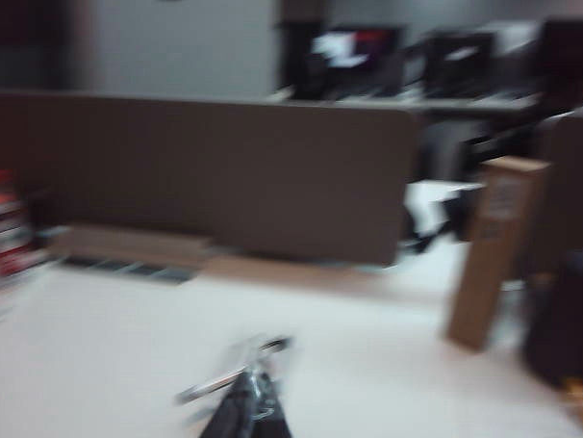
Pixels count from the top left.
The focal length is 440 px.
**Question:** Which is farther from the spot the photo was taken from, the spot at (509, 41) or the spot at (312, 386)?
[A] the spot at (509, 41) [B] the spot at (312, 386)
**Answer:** [A] the spot at (509, 41)

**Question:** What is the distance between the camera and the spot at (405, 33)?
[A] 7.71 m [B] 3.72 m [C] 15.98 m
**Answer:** [B] 3.72 m

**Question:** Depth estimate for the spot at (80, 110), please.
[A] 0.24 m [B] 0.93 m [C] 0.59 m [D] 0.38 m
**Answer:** [B] 0.93 m

